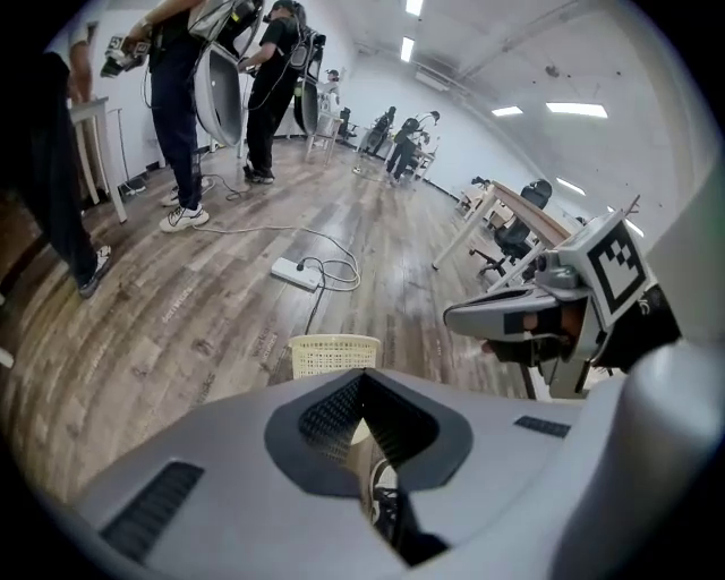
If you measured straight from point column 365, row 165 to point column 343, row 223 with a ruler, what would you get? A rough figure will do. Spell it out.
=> two hundred seventy-one centimetres
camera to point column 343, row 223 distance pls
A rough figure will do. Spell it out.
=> one hundred twenty-one centimetres
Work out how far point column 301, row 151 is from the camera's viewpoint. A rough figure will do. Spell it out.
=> two hundred thirty-seven centimetres
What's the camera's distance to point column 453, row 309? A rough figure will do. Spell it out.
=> sixteen centimetres
